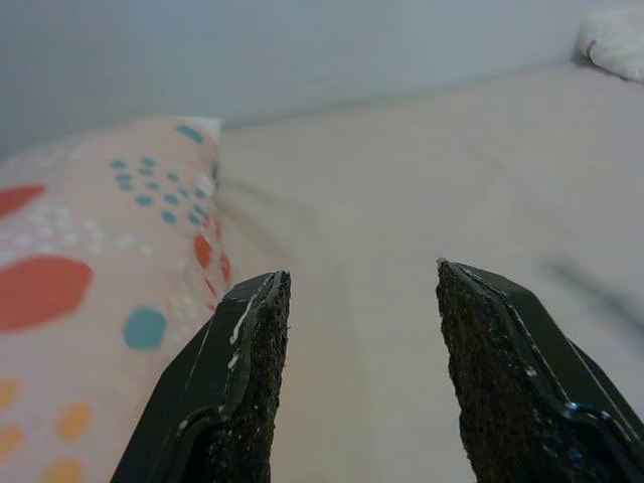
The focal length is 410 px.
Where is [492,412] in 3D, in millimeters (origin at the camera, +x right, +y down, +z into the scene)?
(31, 31, 74)

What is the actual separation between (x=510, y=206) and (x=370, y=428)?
33.1 cm

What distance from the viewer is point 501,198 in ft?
1.707

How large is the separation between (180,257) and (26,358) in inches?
4.97

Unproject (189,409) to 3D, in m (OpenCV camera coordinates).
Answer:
(-0.020, 0.025, 0.062)

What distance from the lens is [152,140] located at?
17.93 inches

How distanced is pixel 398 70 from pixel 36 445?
2.805 ft

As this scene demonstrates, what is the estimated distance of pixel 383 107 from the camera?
0.833 m

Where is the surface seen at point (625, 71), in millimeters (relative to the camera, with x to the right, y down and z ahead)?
(576, -324, 782)

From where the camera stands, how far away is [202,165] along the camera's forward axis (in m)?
0.496

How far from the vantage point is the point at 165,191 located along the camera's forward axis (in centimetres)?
37.4

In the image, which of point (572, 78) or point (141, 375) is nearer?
point (141, 375)

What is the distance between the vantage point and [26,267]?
25.3 cm

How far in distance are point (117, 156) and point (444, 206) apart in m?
0.376

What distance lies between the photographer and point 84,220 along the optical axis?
296mm

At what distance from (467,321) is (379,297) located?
0.328 m

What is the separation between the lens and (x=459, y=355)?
9.3cm

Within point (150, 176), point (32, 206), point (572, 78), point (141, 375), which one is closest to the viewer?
point (141, 375)

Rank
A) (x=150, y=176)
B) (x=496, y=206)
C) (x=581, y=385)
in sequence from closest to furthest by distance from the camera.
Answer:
(x=581, y=385), (x=150, y=176), (x=496, y=206)

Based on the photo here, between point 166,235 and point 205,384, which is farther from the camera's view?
point 166,235

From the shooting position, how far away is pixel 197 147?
52.2 centimetres

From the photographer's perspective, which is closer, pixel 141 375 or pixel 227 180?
pixel 141 375

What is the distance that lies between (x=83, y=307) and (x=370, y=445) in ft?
0.703
